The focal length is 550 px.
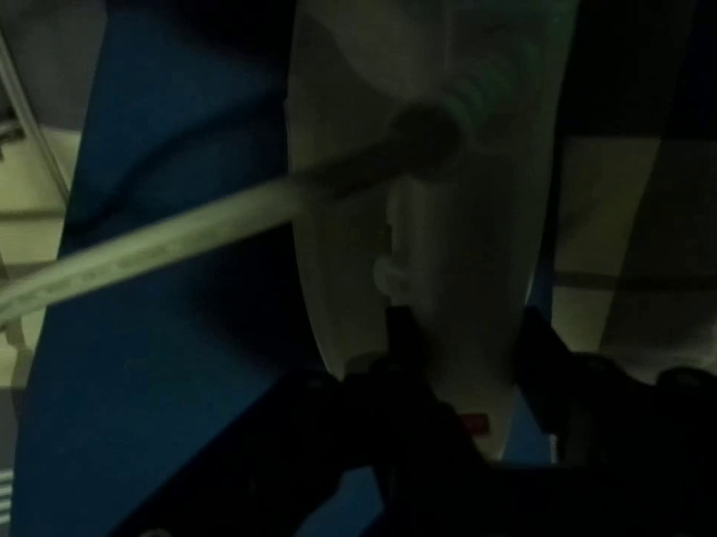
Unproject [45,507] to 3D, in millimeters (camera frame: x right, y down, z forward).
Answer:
(-187, 143, 329)

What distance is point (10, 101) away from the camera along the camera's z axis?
24.9 cm

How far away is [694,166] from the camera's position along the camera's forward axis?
0.881 ft

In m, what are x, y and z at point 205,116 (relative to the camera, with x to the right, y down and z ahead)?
(-0.068, -0.068, 0.245)

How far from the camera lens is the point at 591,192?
274 mm

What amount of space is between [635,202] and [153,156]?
0.775 feet

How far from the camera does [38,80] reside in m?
0.25

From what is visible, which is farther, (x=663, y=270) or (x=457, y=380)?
(x=663, y=270)

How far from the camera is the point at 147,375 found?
0.978 ft

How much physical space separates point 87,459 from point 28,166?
168 mm

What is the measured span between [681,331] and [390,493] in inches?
10.69

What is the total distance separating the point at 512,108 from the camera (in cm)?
12.8

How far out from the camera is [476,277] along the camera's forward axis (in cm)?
14.4

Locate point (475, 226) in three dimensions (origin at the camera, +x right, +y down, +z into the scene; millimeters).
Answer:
(30, -11, 139)

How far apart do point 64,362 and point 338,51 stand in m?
0.22

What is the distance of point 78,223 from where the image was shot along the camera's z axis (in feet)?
0.87

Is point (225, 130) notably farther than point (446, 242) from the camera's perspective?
Yes

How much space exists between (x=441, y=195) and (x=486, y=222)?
0.01 m

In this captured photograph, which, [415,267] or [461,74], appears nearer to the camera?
[461,74]

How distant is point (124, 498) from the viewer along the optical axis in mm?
329

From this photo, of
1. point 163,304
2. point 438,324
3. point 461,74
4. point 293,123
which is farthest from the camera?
point 163,304

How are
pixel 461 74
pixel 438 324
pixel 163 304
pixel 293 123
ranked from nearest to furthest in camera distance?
pixel 461 74
pixel 438 324
pixel 293 123
pixel 163 304

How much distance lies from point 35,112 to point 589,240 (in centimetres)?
27.6
